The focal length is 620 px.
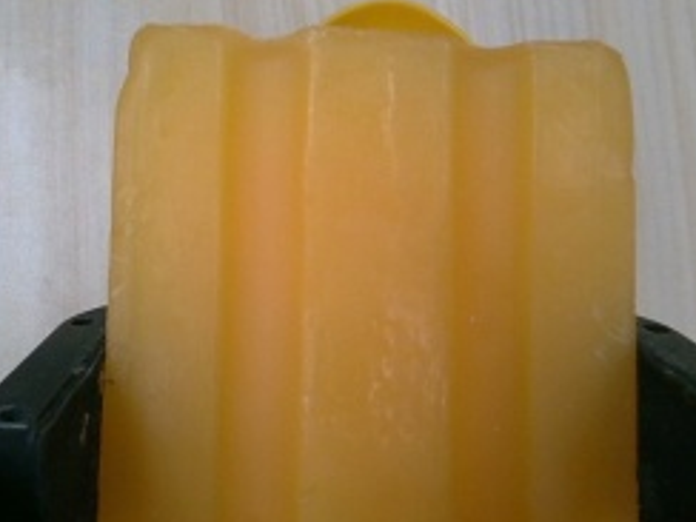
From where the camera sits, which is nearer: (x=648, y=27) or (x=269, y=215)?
(x=269, y=215)

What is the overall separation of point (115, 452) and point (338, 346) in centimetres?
3.0

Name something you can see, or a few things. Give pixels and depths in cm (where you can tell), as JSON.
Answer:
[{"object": "yellow bowl", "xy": [386, 9]}, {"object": "pale orange ribbed block", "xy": [377, 209], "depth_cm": 7.5}]

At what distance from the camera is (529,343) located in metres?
0.076

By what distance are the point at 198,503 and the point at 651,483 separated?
57 mm

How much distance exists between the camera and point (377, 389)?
0.237 feet

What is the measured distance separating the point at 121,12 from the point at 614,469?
0.662 ft

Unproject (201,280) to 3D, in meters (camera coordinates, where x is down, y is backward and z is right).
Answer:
(0.002, -0.074, -0.018)

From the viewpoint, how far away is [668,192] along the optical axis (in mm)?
230

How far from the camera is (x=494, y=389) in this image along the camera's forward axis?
0.248 feet

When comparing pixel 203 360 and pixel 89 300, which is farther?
pixel 89 300

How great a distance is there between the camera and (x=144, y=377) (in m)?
0.073

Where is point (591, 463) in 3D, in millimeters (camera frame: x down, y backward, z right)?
(25, -76, 29)

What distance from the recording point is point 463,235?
0.077 metres

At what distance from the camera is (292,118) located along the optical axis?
2.97 inches

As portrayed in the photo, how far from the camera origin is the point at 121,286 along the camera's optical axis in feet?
0.243
